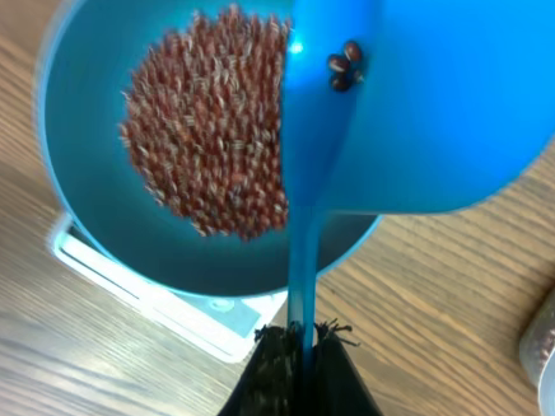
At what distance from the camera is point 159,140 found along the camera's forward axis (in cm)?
23.7

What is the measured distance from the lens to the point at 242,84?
0.762 ft

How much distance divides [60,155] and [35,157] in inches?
4.73

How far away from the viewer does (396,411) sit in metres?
0.305

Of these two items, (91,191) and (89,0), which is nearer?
(89,0)

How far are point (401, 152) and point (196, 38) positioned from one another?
0.189 m

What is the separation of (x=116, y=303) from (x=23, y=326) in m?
0.069

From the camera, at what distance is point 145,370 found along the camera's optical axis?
31.2 centimetres

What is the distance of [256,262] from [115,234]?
0.073 metres

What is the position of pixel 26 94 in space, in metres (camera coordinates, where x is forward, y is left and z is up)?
(0.294, 0.171, 0.078)

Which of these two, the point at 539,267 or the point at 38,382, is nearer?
the point at 539,267

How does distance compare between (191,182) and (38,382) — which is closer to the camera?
(191,182)

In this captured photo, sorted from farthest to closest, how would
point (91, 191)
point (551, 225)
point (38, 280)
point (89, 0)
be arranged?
point (38, 280)
point (551, 225)
point (91, 191)
point (89, 0)

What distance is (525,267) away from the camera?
28.8 centimetres

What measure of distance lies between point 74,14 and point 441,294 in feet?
0.910

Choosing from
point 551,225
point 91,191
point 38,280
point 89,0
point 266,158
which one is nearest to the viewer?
point 89,0

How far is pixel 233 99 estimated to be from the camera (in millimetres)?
233

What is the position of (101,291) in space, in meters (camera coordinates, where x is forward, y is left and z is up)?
(0.307, 0.125, -0.060)

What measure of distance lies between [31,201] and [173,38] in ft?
0.526

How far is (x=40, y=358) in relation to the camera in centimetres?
31.5

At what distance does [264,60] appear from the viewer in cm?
23.0

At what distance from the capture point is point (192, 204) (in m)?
0.243

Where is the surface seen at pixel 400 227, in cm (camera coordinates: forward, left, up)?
(28.9, -8.8, -1.4)
